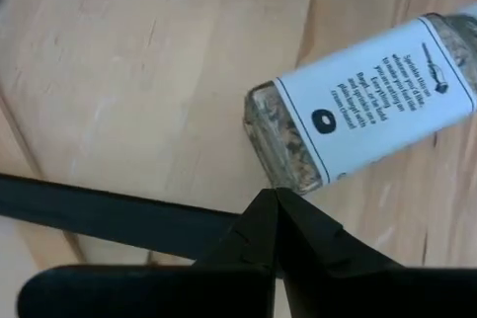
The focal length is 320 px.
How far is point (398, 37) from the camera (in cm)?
12.0
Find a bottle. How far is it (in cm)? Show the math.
Pixel: (358, 104)
Endpoints: (370, 39), (413, 142)
Span in pixels = √((413 - 370)² + (142 - 39)²) = 112 px
True span ≈ 4.2 cm
Depth = focal length · true span / span in pixels = 320 · 4.2 / 112 = 12.0 cm
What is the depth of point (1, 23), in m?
0.160
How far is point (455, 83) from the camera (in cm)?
11.7
